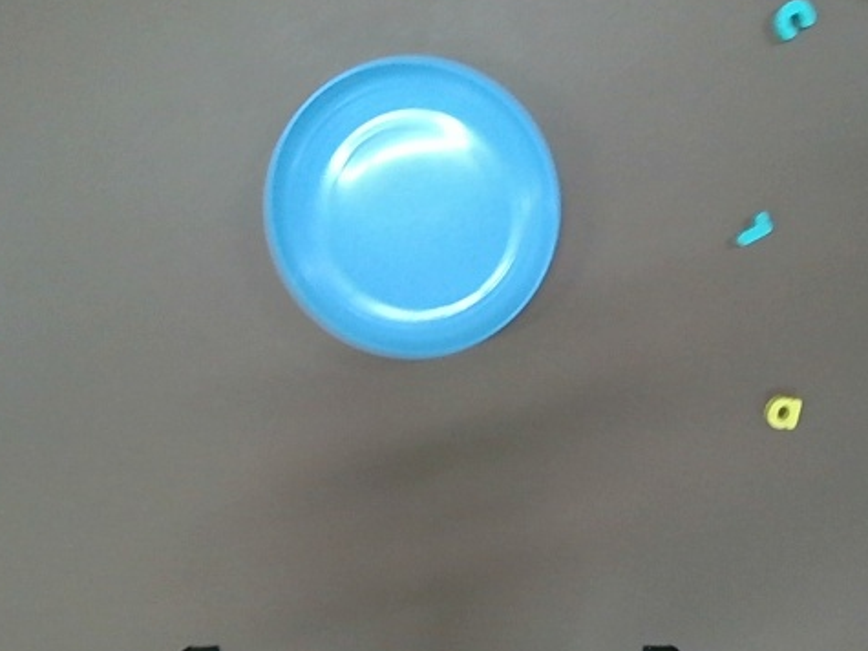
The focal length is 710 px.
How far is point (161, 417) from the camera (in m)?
0.530
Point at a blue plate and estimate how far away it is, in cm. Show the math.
Position in the image: (410, 202)
Opposite edges: (307, 101), (516, 311)
Span in the image = √((516 - 307)² + (311 - 101)²) = 296 px
Real span ≈ 19.6 cm
Distance = focal length · real span / span in the image = 710 · 19.6 / 296 = 47.0 cm
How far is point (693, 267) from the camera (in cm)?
52.5
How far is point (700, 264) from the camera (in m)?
0.525
